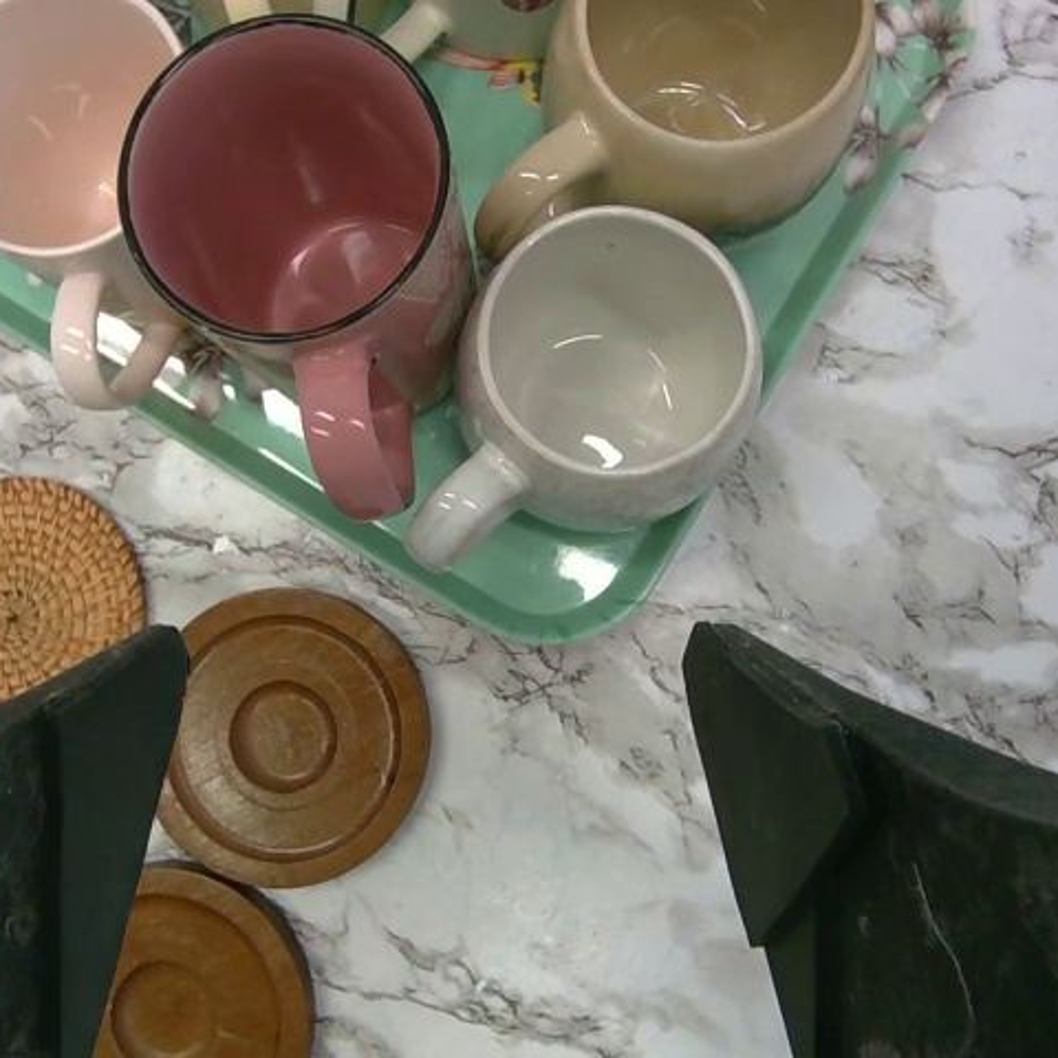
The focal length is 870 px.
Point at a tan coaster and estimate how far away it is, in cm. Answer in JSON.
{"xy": [16, 583], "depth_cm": 33.8}
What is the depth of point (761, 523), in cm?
32.2
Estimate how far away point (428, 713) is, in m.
0.319
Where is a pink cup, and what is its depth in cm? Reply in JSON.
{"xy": [289, 203], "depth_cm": 29.1}
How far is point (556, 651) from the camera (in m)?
0.324
